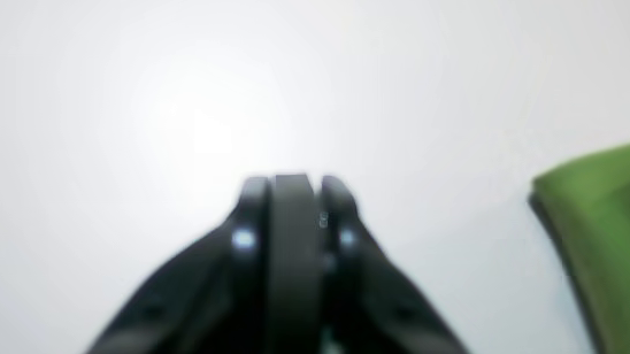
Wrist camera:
Question: What is the distance between the camera and the spot at pixel 301,313? A rough figure will do. Answer in a sentence.
Answer: It's roughly 9 cm from the lens.

Question: Give an estimate of the distance between the spot at pixel 339,28 and the spot at pixel 301,313. A rough figure will do. Tell me briefly.
Answer: approx 15 cm

Question: is the spot at pixel 508,32 nearer to camera compared to the spot at pixel 287,243
True or false?
Answer: false

Question: Find the depth of the spot at pixel 484,141. A rough figure will do. Tell me briefly.
Answer: Looks like 20 cm.

Question: What distance separates the spot at pixel 440,135 from the camera? A rough figure will do. Answer in a sentence.
Answer: I'd say 20 cm.

Question: How far is the spot at pixel 339,28 from me, looking through this camera? A rough figure will do. Answer in a sentence.
Answer: The depth is 22 cm.

Question: how far apart the spot at pixel 508,32 and the spot at pixel 287,243
A rough figure will do. Tell me briefly.
Answer: Best guess: 15 cm.

Question: How far off is the spot at pixel 168,177 from whoever took this picture? A rough figure will do. Answer in a sentence.
Answer: It's about 19 cm away.

